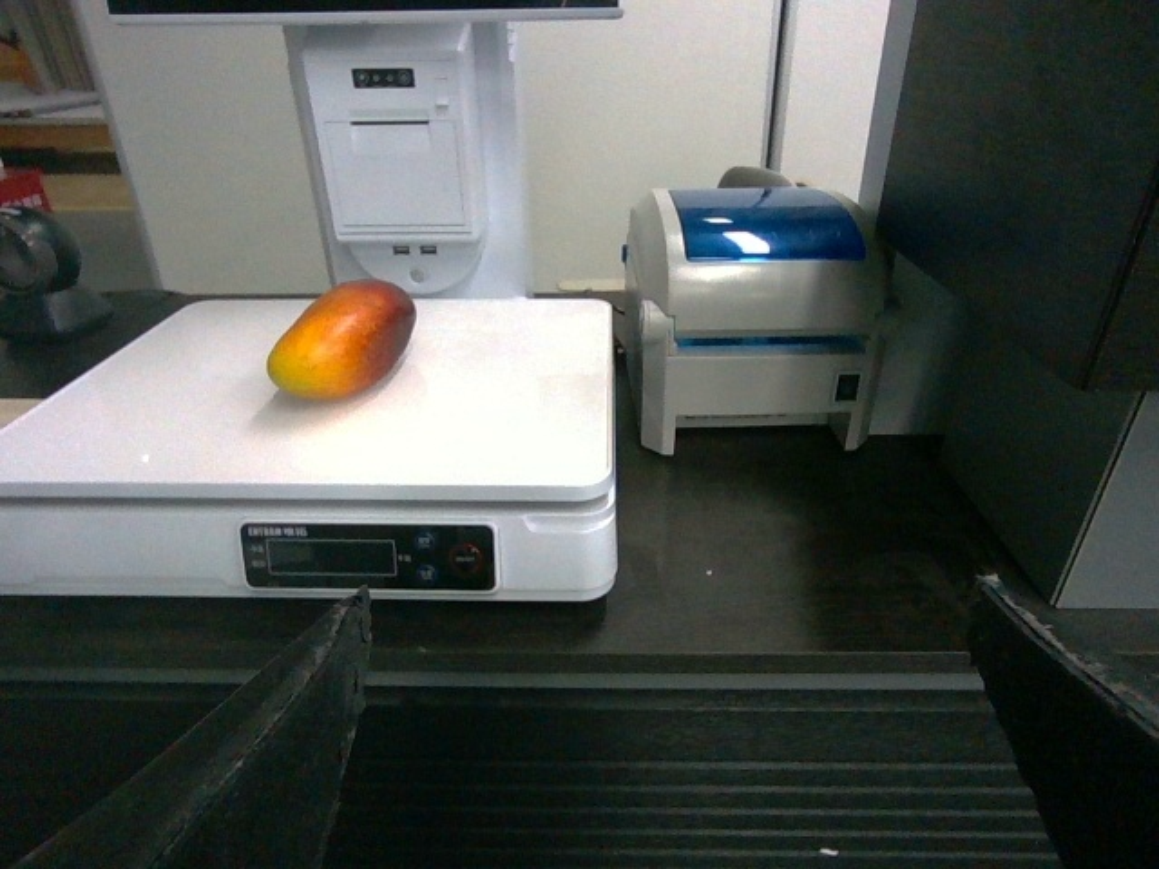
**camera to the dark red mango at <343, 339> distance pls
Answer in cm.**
42.0cm

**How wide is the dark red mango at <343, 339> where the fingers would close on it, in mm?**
59mm

